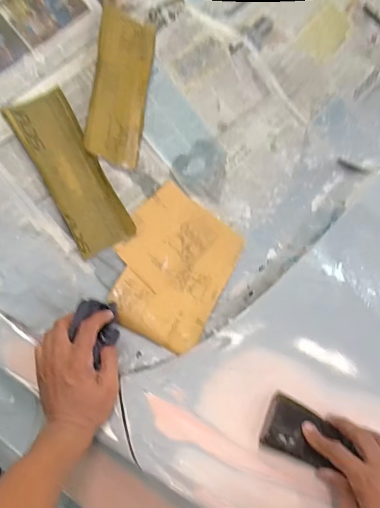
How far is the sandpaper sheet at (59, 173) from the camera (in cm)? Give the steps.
Endpoints: (29, 99), (113, 245)
Physical size ≈ 23.8 cm
Apparent size = sqrt((113 - 29)^2 + (245 - 99)^2) = 168 px
Focal length ≈ 420 px
Distance = focal length * physical size / apparent size = 420 * 23.8 / 168 = 59.5 cm
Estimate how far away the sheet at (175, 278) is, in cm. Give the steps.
Endpoints: (201, 205), (134, 332)
Physical size ≈ 21.1 cm
Apparent size = sqrt((201 - 134)^2 + (332 - 205)^2) = 144 px
Distance = focal length * physical size / apparent size = 420 * 21.1 / 144 = 61.5 cm
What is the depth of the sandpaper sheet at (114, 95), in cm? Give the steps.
Endpoints: (131, 16), (108, 163)
Physical size ≈ 21.6 cm
Apparent size = sqrt((131 - 108)^2 + (163 - 16)^2) = 149 px
Distance = focal length * physical size / apparent size = 420 * 21.6 / 149 = 60.9 cm
